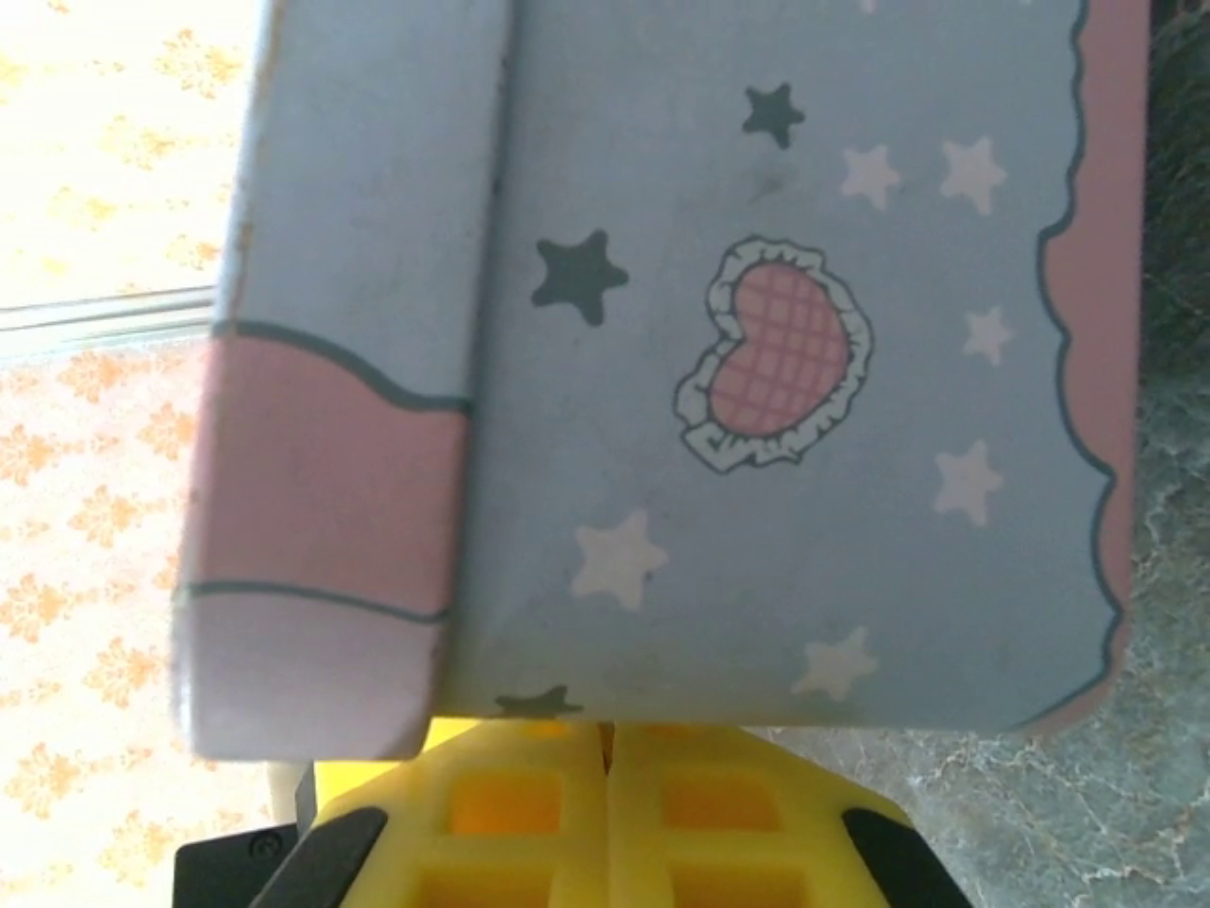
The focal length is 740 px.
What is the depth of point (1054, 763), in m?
0.12
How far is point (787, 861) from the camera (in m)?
0.06
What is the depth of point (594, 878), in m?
0.06
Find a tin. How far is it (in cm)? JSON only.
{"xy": [757, 473], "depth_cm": 5.7}
